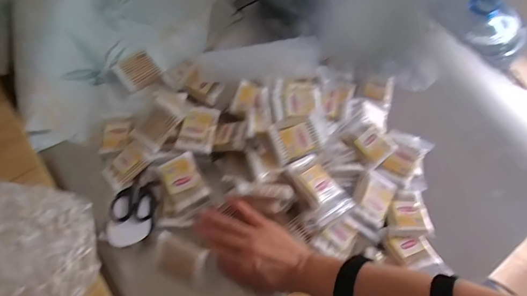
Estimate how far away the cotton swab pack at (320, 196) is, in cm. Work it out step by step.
Endpoints: (288, 164), (334, 219)
True size ≈ 9.9 cm
Apparent size = √((334 − 288)² + (219 − 164)²) = 72 px
Focal length ≈ 360 px
Depth = focal length × true size / apparent size = 360 × 9.9 / 72 = 49.5 cm
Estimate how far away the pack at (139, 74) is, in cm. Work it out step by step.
Endpoints: (121, 83), (152, 59)
True size ≈ 6.7 cm
Apparent size = √((152 − 121)² + (83 − 59)²) = 39 px
Depth = focal length × true size / apparent size = 360 × 6.7 / 39 = 61.8 cm
